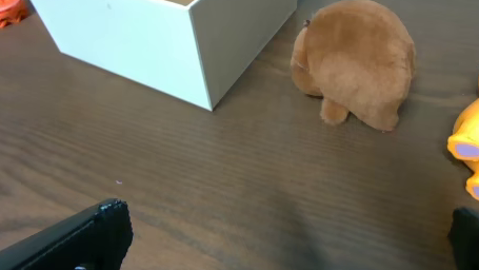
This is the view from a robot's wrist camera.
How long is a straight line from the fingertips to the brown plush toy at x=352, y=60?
Measured at the fingertips, my distance to the brown plush toy at x=352, y=60 is 17.2 cm.
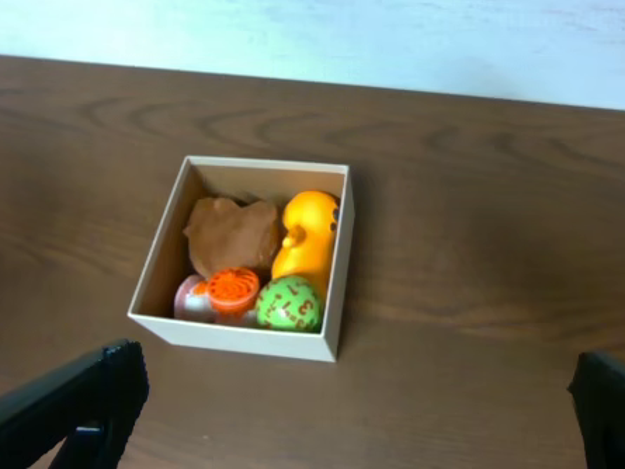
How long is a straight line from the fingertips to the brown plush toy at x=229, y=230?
Measured at the fingertips, my distance to the brown plush toy at x=229, y=230 is 41.3 cm.
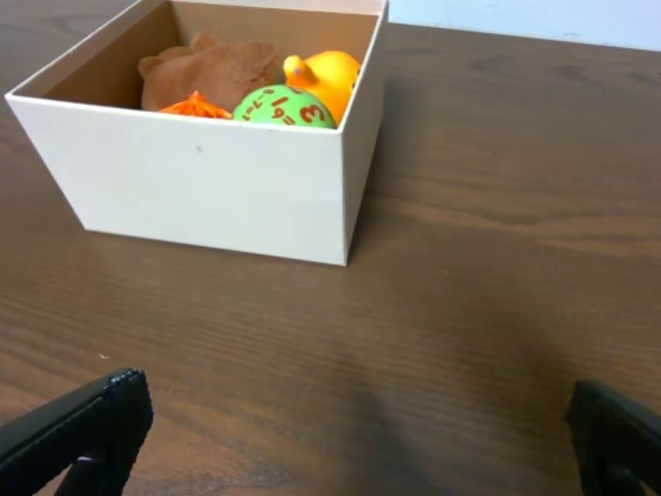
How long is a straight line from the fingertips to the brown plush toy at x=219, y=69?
Measured at the fingertips, my distance to the brown plush toy at x=219, y=69 is 28.8 cm.
